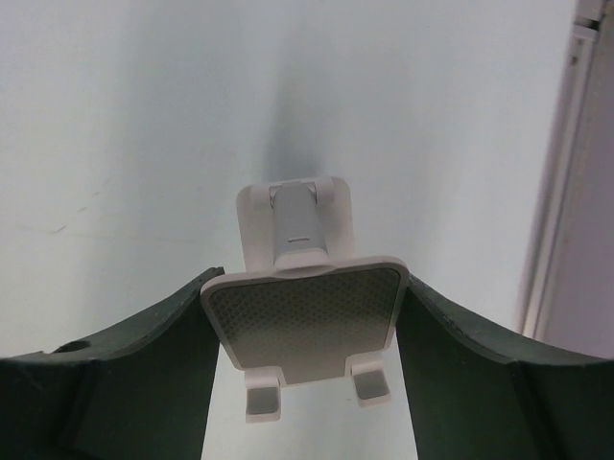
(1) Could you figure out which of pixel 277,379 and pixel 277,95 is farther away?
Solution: pixel 277,95
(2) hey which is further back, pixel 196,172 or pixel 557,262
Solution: pixel 557,262
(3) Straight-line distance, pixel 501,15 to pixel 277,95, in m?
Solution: 0.196
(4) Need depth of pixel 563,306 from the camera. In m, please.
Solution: 0.345
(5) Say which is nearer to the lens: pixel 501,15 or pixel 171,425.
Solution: pixel 171,425
